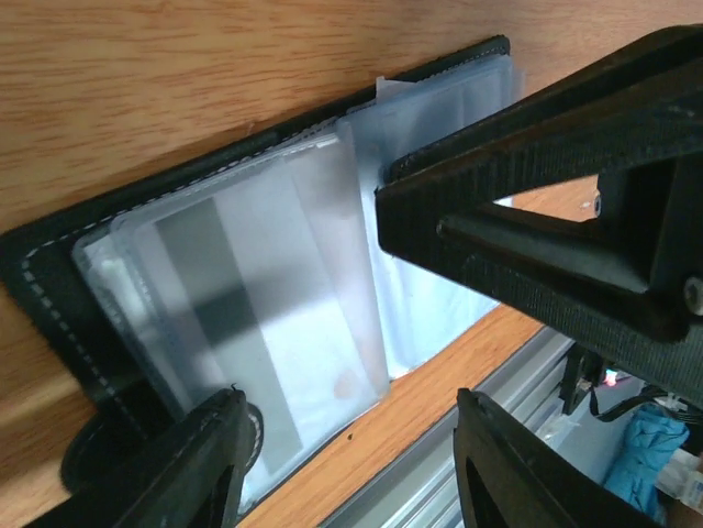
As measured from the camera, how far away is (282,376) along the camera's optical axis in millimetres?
115

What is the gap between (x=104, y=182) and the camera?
7.9cm

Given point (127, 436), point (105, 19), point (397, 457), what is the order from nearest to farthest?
point (105, 19) < point (127, 436) < point (397, 457)

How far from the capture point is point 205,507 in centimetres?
7.9

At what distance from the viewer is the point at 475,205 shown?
0.087 m

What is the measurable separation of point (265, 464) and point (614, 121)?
0.117 metres

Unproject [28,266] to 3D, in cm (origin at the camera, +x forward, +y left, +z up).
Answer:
(7.3, 5.5, -0.1)

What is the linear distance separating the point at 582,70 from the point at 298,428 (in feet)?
0.400

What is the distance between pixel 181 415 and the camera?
9.7 centimetres

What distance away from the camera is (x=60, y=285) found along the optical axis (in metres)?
0.076

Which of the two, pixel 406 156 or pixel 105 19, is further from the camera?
pixel 406 156

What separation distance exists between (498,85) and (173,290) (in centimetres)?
11.4

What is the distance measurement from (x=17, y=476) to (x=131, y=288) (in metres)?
0.046

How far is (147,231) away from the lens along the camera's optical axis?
8.0 centimetres

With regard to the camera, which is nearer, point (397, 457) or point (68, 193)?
point (68, 193)

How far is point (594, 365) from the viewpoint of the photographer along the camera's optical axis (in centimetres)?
34.9

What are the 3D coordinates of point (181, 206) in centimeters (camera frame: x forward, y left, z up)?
(8.3, 3.2, 1.1)
